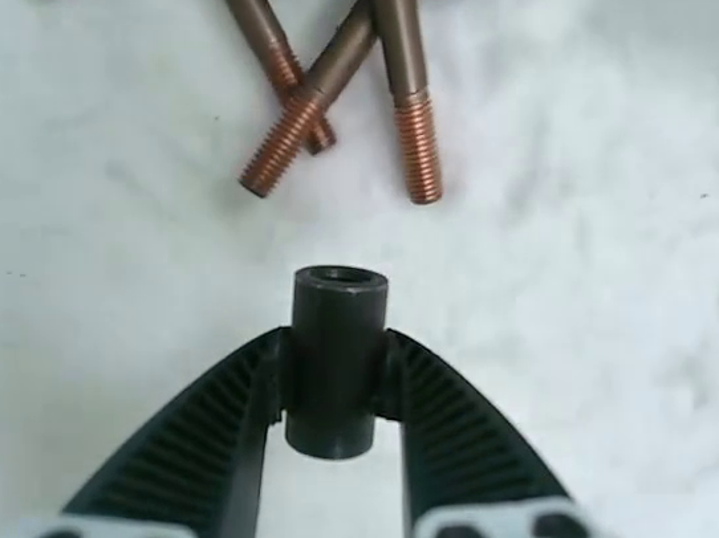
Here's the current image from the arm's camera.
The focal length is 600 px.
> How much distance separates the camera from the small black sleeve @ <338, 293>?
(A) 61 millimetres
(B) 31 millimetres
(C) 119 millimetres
(C)
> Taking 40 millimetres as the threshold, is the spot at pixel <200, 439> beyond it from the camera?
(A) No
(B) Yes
(B)
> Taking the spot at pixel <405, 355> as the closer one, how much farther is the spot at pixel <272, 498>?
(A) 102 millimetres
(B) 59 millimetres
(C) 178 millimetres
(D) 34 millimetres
(B)
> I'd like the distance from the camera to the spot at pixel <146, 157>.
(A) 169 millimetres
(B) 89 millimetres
(A)
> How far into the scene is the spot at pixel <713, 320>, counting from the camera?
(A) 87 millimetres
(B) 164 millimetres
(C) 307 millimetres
(B)
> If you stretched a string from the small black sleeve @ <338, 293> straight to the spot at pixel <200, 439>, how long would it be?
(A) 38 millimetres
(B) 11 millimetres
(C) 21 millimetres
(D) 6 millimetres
(A)
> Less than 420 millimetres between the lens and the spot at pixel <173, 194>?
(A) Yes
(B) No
(A)
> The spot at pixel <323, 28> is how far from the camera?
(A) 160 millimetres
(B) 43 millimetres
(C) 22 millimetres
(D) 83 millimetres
(A)
